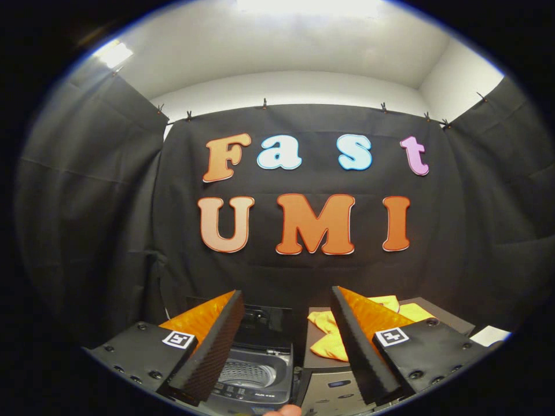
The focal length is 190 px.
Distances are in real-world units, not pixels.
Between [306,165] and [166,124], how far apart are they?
115.2cm

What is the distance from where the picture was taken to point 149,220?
93.0cm

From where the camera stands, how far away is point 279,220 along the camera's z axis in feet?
2.975

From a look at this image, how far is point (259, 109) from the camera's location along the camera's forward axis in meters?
1.118

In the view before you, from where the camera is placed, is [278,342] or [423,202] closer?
[278,342]

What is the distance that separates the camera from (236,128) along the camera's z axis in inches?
43.34

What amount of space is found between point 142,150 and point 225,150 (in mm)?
581

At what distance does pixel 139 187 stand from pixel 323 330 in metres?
1.219

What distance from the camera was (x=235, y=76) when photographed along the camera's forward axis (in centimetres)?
244.1

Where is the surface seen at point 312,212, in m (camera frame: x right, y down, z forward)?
(0.170, 0.026, 0.889)

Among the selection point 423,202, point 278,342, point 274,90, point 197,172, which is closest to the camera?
point 278,342

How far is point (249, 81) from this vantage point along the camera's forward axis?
2322 millimetres

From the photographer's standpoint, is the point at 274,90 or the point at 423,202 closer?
the point at 423,202

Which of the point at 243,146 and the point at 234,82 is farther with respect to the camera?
the point at 234,82

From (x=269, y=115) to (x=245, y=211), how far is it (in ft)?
2.441

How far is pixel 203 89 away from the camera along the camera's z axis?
2490 millimetres

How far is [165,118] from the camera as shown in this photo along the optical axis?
3.570 feet

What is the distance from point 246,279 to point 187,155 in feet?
3.130

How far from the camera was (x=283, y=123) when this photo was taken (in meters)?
1.059

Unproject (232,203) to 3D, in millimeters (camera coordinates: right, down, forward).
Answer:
(-238, -28, 964)

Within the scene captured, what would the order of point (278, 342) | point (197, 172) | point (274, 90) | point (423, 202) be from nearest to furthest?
point (278, 342)
point (423, 202)
point (197, 172)
point (274, 90)

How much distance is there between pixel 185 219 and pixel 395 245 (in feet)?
3.836

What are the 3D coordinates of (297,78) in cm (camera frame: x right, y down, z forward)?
(27.2, -231.4, 218.3)
